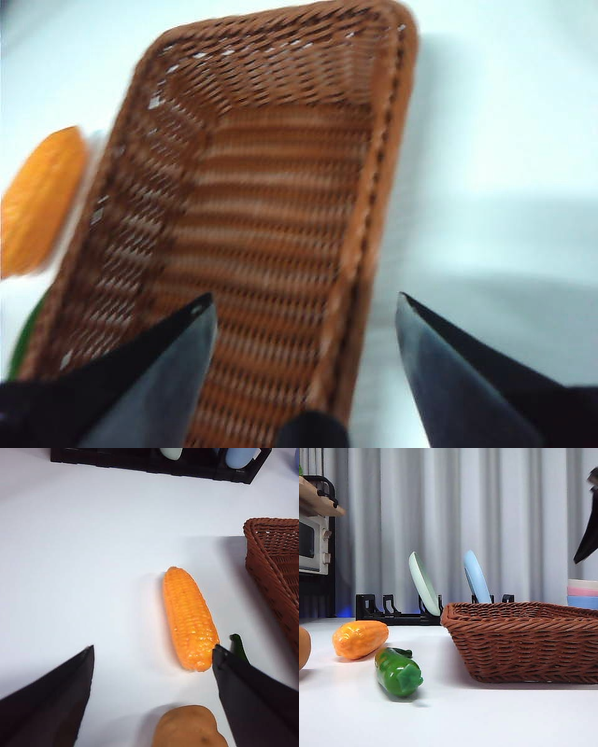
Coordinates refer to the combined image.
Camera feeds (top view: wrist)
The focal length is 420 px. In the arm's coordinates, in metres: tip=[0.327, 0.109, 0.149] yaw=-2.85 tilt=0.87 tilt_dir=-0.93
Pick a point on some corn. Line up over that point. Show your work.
Corn: at (38, 199)
Where the gripper would land: (365, 353)
Error right in the picture ≈ -0.253 m
Error up in the picture ≈ 0.126 m
Picture right, in the arm's axes = (cos(yaw), sin(yaw)) = (cos(-2.85), sin(-2.85)) = (-0.958, -0.287)
Picture up, in the arm's axes = (-sin(yaw), cos(yaw)) = (0.287, -0.958)
Move = error right × picture right + error up × picture up = -0.253 × (-0.958, -0.287) + 0.126 × (0.287, -0.958) = (0.279, -0.048) m
New position = tip + move = (0.327, 0.109) + (0.279, -0.048) = (0.606, 0.061) m
Distance to move = √(0.279² + (-0.048)²) = 0.283 m
Lined up before the move (within 0.02 m)? 0.283 ≥ 0.02, so no
